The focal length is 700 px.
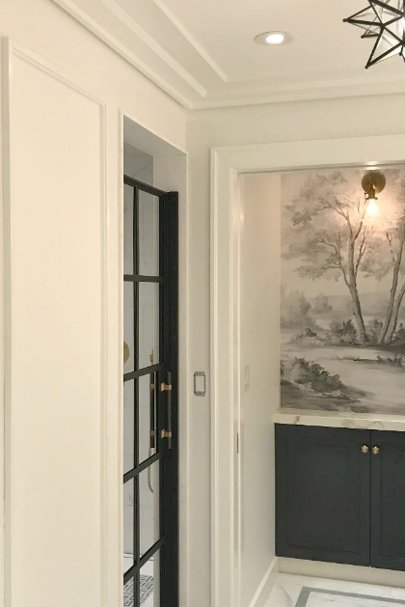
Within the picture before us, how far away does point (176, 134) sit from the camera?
9.33 ft

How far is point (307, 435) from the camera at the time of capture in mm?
3856

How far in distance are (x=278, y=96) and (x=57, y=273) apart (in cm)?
137

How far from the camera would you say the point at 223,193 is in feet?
9.47

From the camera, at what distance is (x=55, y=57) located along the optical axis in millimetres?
1873

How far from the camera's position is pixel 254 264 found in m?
3.39

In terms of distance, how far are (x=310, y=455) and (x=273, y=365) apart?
538mm

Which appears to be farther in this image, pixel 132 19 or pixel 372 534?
pixel 372 534

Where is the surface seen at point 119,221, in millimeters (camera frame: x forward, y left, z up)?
(2254, 268, 263)

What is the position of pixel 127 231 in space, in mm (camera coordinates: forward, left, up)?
(2670, 285, 275)

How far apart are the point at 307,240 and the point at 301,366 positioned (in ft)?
2.38

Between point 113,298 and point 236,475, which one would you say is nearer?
point 113,298

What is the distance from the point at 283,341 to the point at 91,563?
7.36 feet

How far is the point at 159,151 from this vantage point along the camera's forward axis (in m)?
2.87

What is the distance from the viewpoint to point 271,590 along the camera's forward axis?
3.73 meters

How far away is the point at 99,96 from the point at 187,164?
0.86 meters

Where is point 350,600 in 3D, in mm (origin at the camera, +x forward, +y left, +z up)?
(3620, -767, -1540)

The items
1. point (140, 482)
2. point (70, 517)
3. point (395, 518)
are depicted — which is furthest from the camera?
point (395, 518)

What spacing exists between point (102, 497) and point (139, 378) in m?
0.66

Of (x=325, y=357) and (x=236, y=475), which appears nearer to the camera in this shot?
(x=236, y=475)

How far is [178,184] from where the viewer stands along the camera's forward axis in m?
2.95

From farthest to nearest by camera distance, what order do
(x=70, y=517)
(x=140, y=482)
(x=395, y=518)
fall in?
(x=395, y=518) > (x=140, y=482) > (x=70, y=517)

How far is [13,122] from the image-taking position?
5.44 ft
